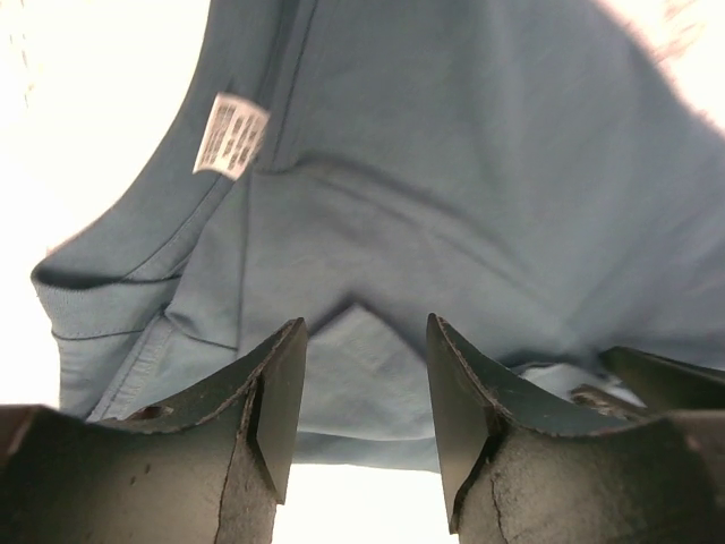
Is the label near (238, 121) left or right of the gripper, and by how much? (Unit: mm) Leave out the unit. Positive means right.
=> -42
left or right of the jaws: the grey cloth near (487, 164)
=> right
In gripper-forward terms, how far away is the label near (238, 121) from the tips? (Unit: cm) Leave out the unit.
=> 5.4
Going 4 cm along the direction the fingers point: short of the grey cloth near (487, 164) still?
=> Yep.
